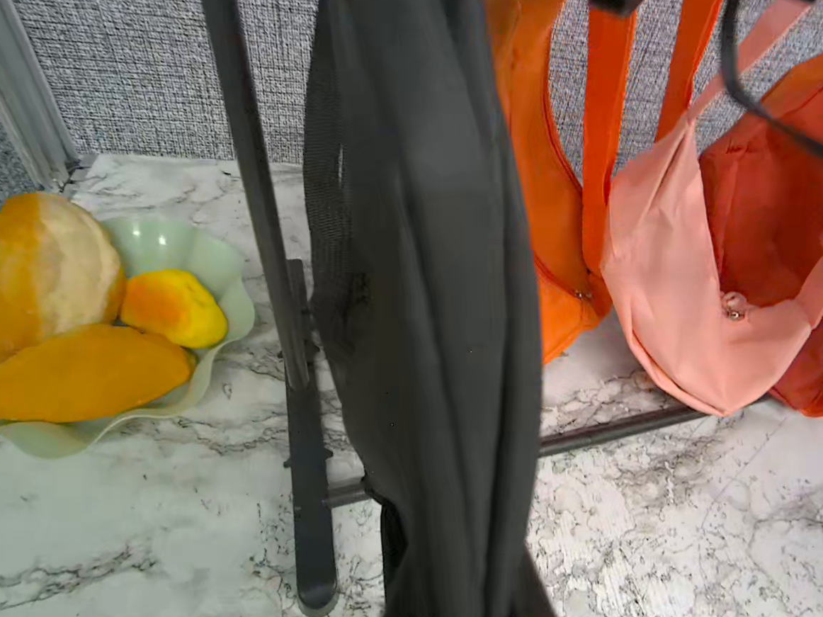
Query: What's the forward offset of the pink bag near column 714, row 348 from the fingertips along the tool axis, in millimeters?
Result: 291
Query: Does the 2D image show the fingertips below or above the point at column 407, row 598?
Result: above
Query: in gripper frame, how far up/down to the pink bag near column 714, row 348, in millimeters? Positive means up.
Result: -159
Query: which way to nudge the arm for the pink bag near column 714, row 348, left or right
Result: right
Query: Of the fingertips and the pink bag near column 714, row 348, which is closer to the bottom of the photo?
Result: the fingertips
